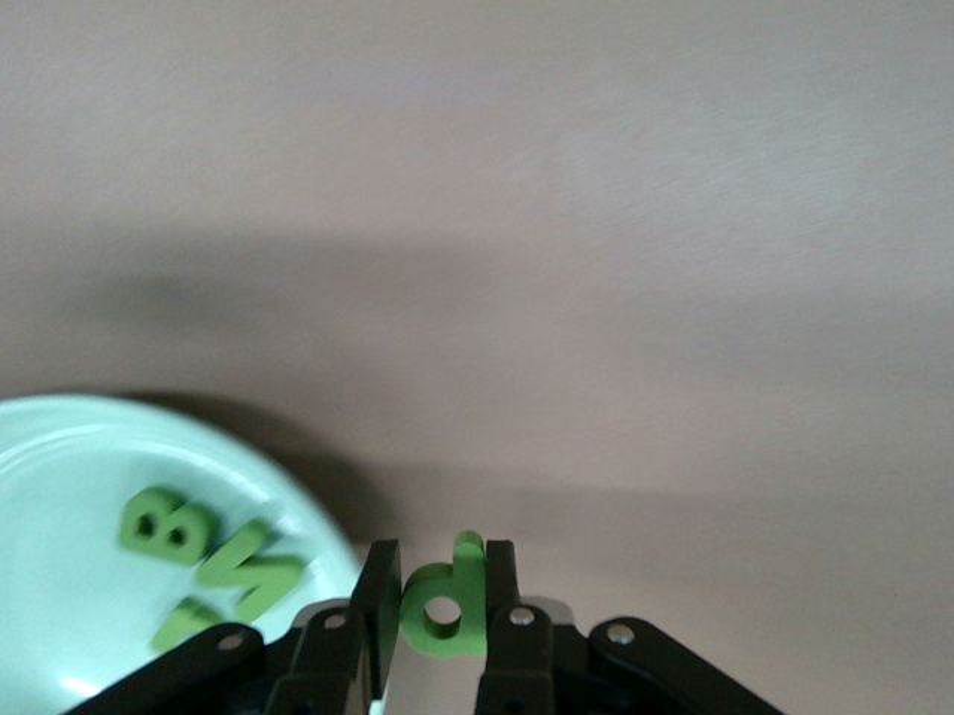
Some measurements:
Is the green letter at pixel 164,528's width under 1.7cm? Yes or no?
No.
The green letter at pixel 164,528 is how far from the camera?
~20.9cm.
